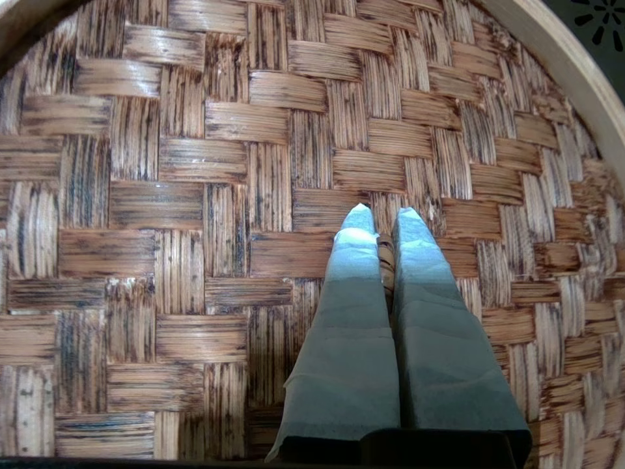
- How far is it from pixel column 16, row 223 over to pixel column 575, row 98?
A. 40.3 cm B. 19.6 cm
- B
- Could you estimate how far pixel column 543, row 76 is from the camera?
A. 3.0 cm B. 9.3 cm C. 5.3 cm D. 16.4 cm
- D
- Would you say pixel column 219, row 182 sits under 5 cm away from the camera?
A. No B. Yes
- A
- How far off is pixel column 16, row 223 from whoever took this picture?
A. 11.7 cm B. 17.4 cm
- A
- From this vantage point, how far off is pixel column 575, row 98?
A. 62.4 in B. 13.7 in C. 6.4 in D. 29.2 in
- C
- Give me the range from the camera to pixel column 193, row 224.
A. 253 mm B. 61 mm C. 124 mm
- C
